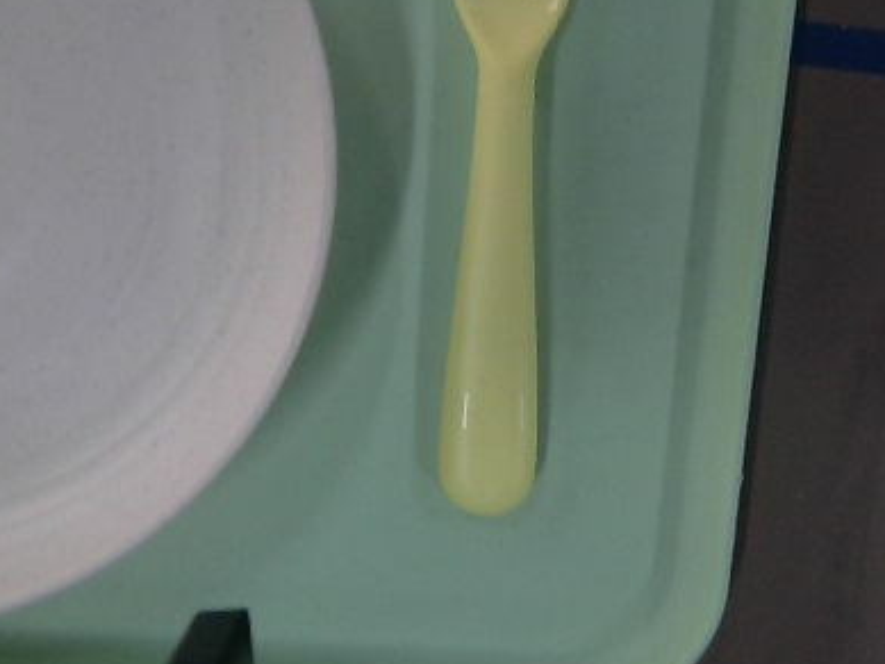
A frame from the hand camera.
1. Which way is the tray at pixel (572, 606) from the fingertips, left or right, and how far?
0.7 cm right
2. remaining end effector advance to the tray at pixel (572, 606)?
8.4 cm
